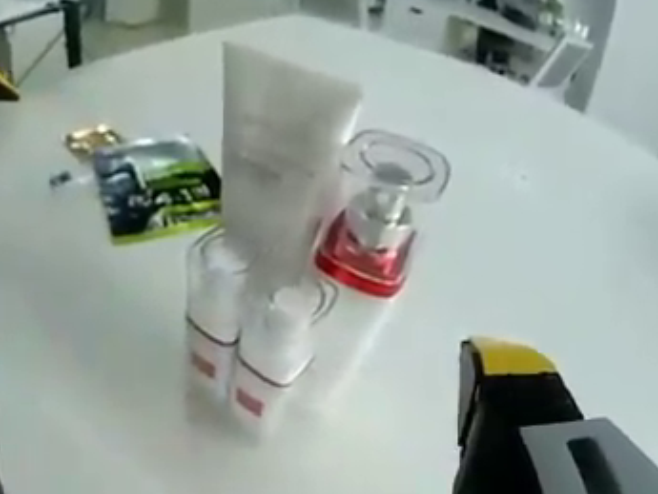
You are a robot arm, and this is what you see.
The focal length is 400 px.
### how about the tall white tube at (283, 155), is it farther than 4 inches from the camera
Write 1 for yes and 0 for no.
1

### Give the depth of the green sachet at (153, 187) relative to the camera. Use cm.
35.2 centimetres

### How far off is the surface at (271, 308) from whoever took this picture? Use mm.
141 millimetres

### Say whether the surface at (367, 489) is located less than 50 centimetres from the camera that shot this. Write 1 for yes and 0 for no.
1

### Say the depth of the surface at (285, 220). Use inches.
6.5 inches

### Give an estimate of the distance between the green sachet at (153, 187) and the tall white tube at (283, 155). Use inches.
9.8 inches

